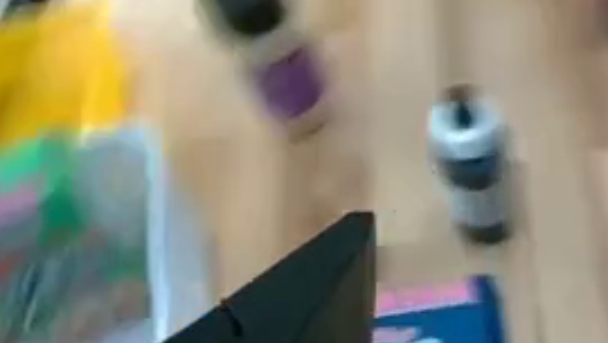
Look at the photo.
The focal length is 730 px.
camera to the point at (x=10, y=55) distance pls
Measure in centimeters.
53.3 centimeters

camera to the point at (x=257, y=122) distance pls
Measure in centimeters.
48.7 centimeters

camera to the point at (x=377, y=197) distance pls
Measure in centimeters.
42.6 centimeters

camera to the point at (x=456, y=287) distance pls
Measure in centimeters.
25.1 centimeters

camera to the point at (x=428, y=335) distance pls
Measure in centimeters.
24.2 centimeters

